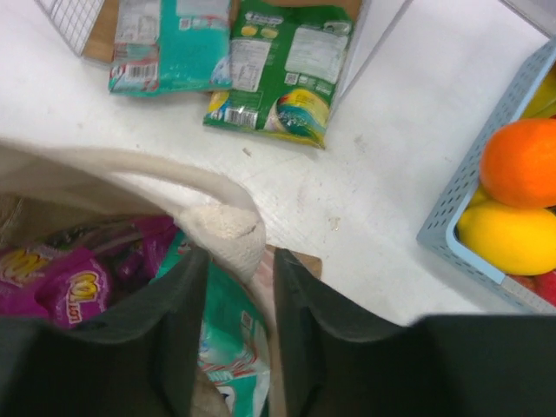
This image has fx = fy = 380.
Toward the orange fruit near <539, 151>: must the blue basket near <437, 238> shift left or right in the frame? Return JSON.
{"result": "right"}

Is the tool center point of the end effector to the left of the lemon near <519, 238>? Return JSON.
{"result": true}

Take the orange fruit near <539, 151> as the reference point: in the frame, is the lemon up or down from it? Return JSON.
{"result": "down"}

